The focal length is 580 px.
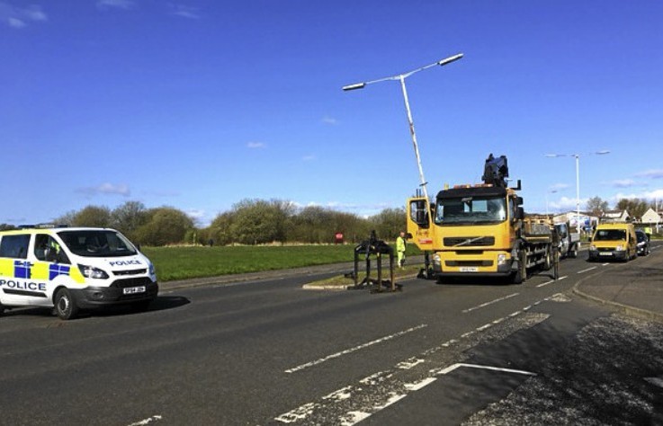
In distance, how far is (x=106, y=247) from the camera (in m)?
12.7

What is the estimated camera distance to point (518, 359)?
7488 millimetres

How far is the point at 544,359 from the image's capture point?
7.49 metres

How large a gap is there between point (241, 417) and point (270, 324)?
18.2ft

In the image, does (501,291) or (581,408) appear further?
(501,291)

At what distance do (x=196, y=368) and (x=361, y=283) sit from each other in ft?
37.7

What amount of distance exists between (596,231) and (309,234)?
51230 millimetres

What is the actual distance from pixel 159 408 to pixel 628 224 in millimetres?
34101

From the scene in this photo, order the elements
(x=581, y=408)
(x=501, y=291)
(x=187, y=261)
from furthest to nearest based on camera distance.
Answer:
(x=187, y=261)
(x=501, y=291)
(x=581, y=408)

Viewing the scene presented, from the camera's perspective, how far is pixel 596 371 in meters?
6.83

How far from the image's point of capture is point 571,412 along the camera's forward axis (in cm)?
528

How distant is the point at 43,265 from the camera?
1223 cm

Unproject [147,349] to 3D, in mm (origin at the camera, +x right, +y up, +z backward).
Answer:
(-2686, -1985, -8477)

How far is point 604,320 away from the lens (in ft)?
35.2

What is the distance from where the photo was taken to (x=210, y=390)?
240 inches

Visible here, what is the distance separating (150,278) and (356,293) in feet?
20.1

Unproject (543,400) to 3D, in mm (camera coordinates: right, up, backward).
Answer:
(2059, -1819, -5645)

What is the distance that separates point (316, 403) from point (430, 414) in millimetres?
1088

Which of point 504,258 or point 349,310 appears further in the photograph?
point 504,258

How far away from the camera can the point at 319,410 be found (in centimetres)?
536

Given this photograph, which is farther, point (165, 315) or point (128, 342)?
point (165, 315)

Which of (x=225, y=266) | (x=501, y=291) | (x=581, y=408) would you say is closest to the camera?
(x=581, y=408)

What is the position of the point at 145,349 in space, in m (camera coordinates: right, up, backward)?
(-2.71, -1.98, -8.48)
